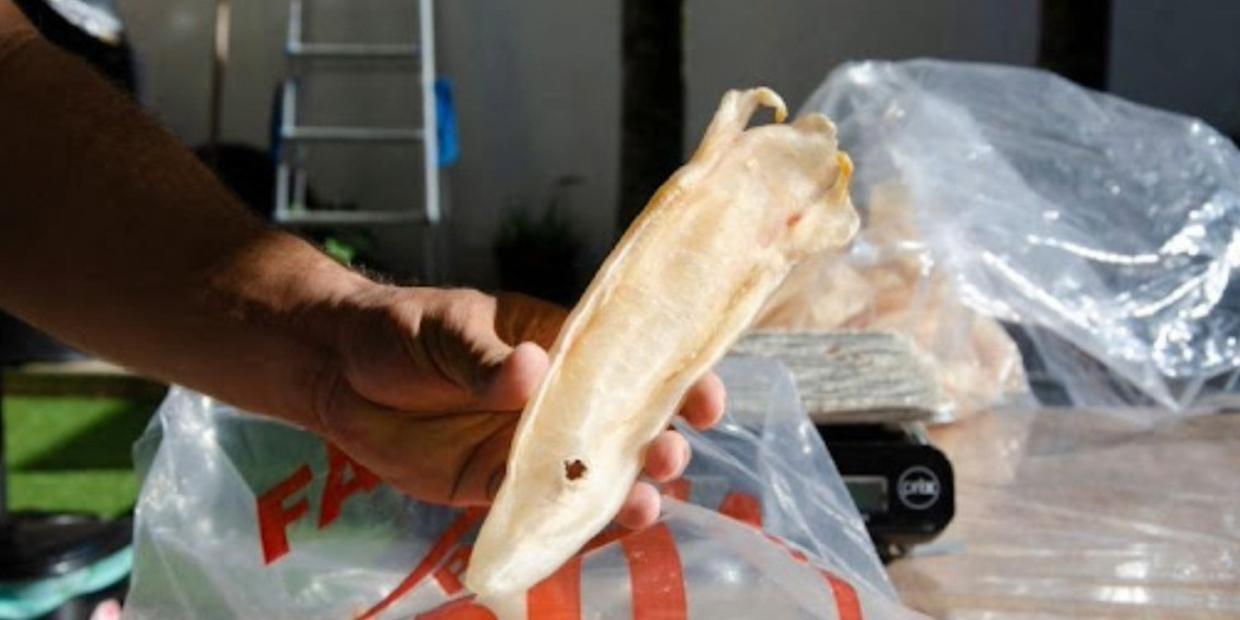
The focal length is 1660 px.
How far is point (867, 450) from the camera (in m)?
1.540
